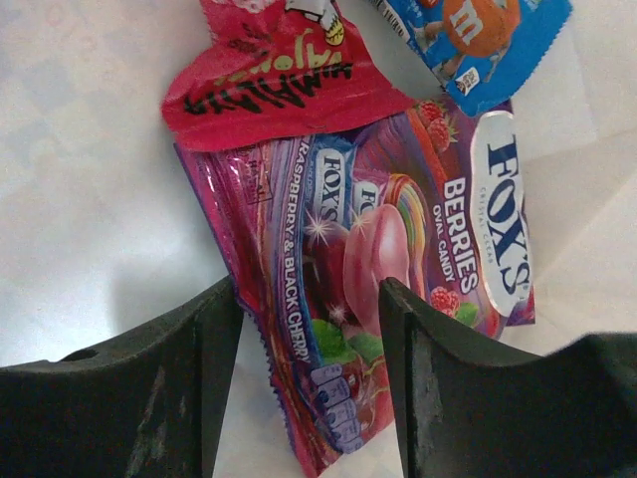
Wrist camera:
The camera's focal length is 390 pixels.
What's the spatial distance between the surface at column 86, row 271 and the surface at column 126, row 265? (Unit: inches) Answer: Approx. 0.5 in
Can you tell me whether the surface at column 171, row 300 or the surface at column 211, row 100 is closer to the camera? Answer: The surface at column 211, row 100
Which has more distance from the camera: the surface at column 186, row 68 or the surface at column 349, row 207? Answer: The surface at column 349, row 207
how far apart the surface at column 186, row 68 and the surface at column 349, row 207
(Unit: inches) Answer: Approx. 2.8 in
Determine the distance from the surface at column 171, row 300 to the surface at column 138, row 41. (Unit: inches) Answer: Approx. 3.5 in
